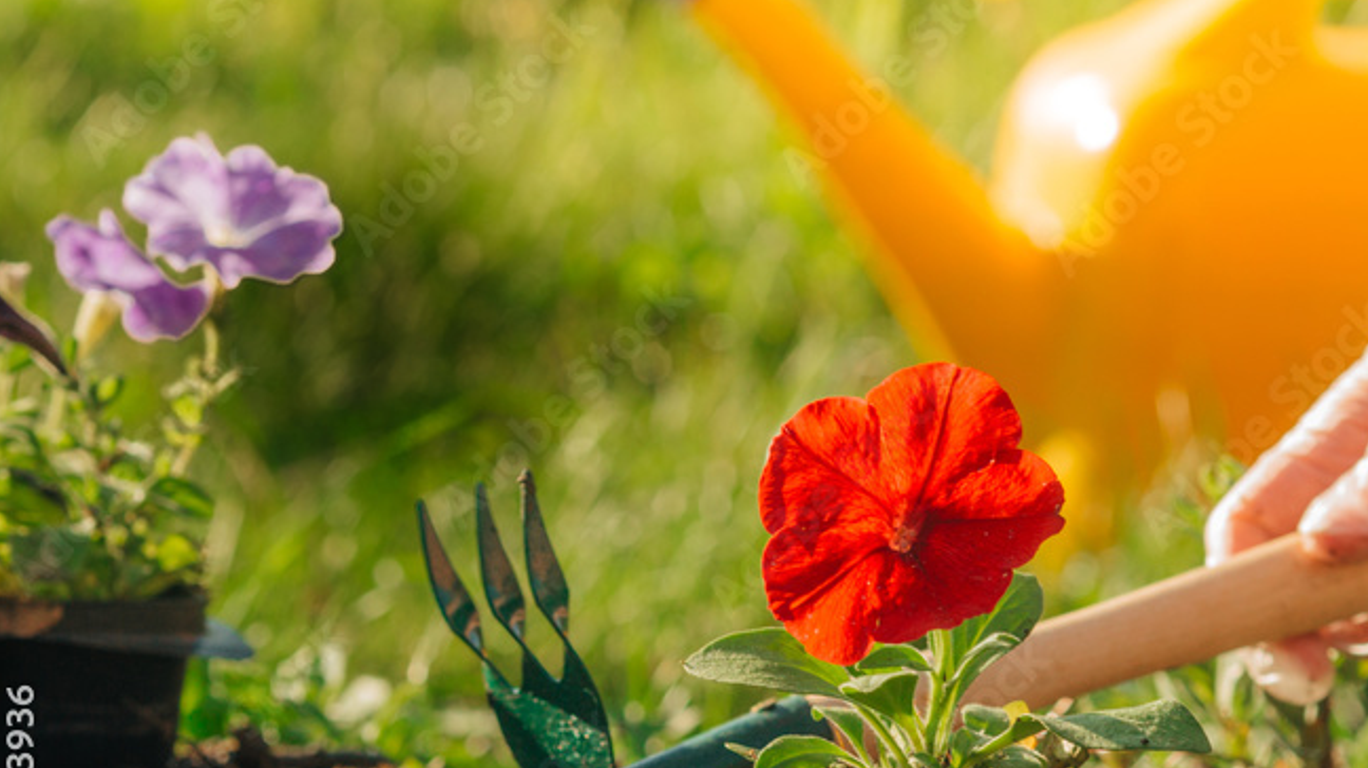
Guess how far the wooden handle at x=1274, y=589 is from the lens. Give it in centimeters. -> That's 58.9 centimeters.
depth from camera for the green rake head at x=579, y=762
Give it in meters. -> Its depth is about 0.545 meters.
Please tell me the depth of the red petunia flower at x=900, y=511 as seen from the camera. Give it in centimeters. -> Around 47.1 centimeters.
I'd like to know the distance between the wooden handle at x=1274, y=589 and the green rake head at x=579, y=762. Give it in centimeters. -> Close to 16.6 centimeters.
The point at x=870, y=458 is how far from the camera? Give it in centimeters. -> The camera is 47.2 centimeters from the point at x=870, y=458.
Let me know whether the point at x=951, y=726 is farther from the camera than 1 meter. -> No.
